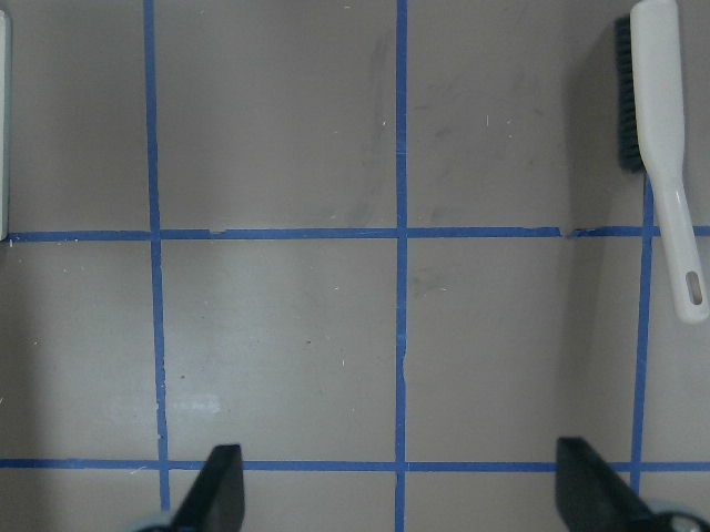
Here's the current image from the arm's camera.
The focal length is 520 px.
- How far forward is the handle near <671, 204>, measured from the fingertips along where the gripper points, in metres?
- Around 0.285 metres to go.
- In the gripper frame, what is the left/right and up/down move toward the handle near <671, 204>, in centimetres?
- Go 25.0 centimetres right and 8.2 centimetres up.
